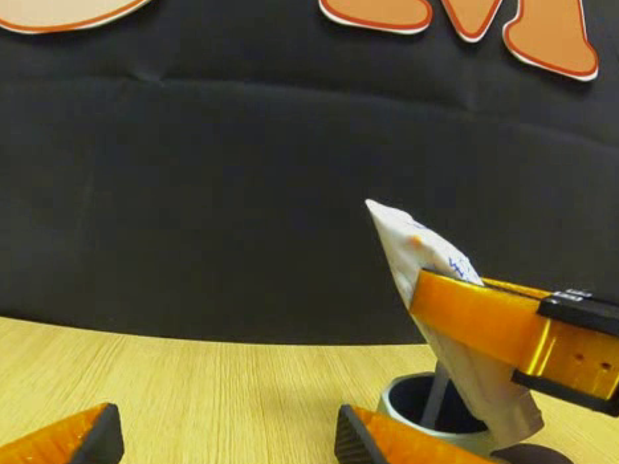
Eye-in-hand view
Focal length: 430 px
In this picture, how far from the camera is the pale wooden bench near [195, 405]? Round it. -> Approx. 15 cm.
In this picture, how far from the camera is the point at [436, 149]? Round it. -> Approx. 20 cm.
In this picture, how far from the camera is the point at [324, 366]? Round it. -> Approx. 20 cm.
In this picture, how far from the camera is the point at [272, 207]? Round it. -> Approx. 19 cm.
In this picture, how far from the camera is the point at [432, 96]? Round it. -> Approx. 19 cm.
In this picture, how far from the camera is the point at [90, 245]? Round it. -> Approx. 19 cm.
